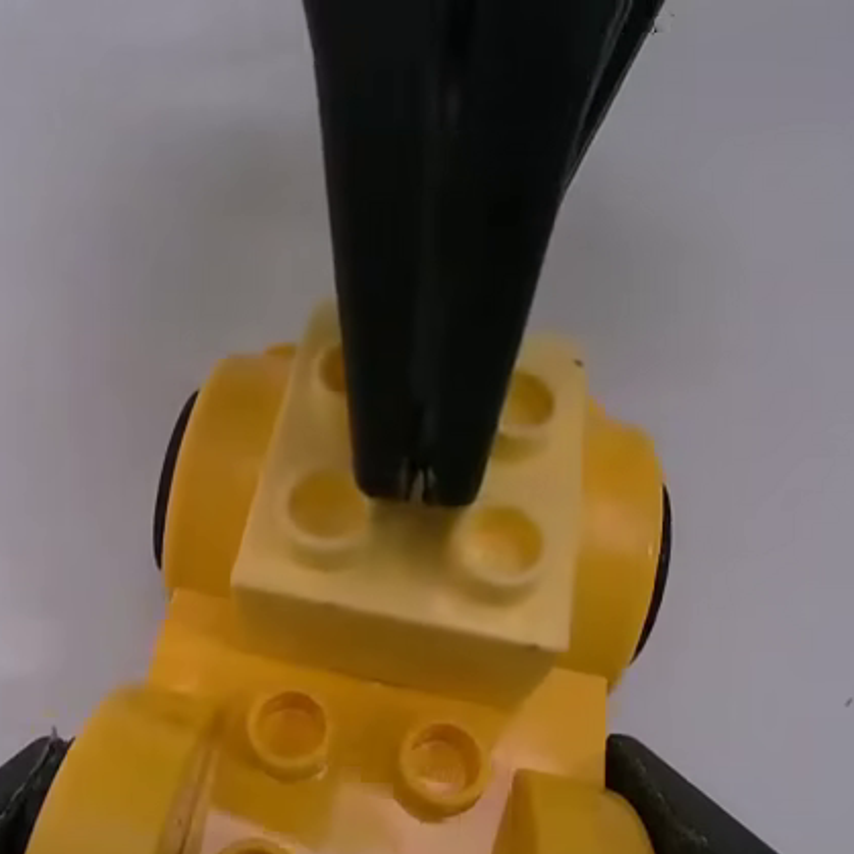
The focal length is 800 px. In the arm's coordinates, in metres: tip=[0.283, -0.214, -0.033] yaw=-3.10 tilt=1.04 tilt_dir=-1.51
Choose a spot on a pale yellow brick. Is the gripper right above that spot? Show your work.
Pale yellow brick: pixel (412, 569)
Going straight down, the gripper lands at: (317, 785)
Offset right in the image: about 0.009 m
Offset up in the image: about 0.011 m
Image right, in the arm's axes = (cos(yaw), sin(yaw)) = (cos(-3.10), sin(-3.10)) = (-0.999, -0.042)
Image up, in the arm's axes = (-sin(yaw), cos(yaw)) = (0.042, -0.999)
Move = offset right * image right + offset up * image up = 0.009 * (-0.999, -0.042) + 0.011 * (0.042, -0.999) = (-0.009, -0.011) m
Target = tip + move = (0.283, -0.214) + (-0.009, -0.011) = (0.274, -0.225) m
Length of the move = sqrt((-0.009)^2 + (-0.011)^2) = 0.014 m
Lined up (within 0.02 m)? 0.014 < 0.02, so yes
